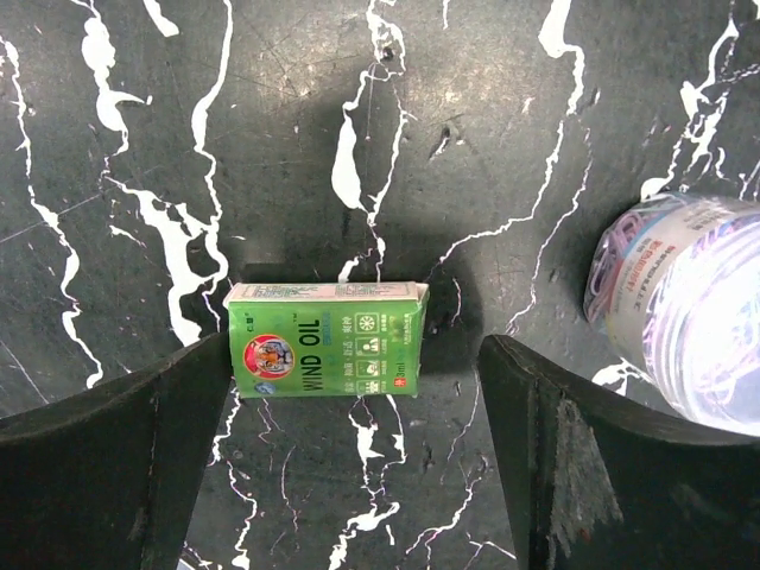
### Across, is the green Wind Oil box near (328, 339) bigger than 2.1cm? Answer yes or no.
Yes.

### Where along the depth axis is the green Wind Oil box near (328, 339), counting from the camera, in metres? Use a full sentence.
The green Wind Oil box near (328, 339) is at a depth of 0.136m.

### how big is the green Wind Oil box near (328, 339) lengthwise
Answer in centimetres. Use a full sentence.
End to end, the green Wind Oil box near (328, 339) spans about 5.6cm.

